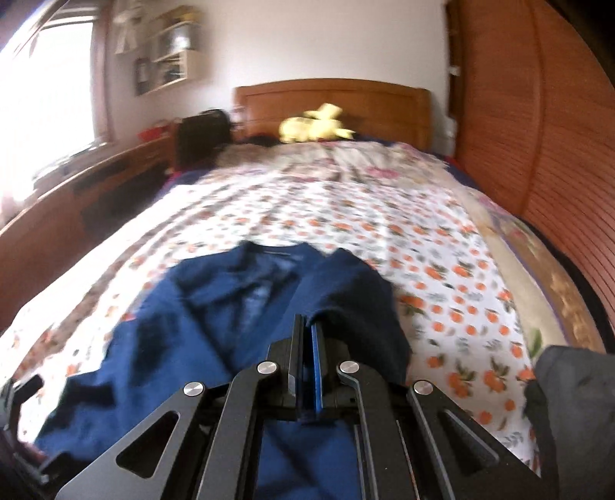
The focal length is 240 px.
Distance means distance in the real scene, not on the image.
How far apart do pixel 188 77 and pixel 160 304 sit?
1.917m

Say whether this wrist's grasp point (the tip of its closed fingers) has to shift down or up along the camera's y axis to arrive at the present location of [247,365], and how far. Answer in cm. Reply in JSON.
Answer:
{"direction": "down", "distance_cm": 10.3}

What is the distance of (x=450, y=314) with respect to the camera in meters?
0.340

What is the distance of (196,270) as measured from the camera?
442 mm

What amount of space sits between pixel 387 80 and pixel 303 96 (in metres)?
0.647

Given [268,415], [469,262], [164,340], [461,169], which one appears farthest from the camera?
[461,169]

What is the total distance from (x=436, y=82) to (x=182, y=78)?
197.8 centimetres

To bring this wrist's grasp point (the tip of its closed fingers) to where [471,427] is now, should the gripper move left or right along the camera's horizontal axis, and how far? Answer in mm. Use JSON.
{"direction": "right", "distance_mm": 46}

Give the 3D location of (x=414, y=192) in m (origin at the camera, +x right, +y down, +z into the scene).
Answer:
(0.392, -0.254, 0.779)

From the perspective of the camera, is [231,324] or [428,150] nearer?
[231,324]

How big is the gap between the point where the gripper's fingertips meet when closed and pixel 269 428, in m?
0.169

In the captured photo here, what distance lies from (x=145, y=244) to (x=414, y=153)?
1429 mm

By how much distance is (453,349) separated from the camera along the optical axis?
286 mm

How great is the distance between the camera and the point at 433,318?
13.38 inches

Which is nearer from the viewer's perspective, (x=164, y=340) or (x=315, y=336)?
(x=315, y=336)

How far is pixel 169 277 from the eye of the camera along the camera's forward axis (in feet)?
1.365

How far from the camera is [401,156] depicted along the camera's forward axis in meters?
1.209

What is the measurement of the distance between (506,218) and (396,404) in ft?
2.390

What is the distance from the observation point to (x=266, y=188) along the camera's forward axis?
0.847 meters

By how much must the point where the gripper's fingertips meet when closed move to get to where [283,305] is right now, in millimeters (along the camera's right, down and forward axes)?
(-42, 34, 247)

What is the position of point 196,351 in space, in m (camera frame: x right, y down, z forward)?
(-0.156, 0.124, 0.285)

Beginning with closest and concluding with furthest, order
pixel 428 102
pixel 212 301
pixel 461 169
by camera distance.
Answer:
pixel 212 301
pixel 461 169
pixel 428 102

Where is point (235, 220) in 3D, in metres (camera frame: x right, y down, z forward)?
(-0.205, -0.117, 0.641)

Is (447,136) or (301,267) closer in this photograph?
(301,267)

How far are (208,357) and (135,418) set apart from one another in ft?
0.455

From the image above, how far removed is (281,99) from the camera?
1.430 metres

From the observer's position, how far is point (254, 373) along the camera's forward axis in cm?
7.5
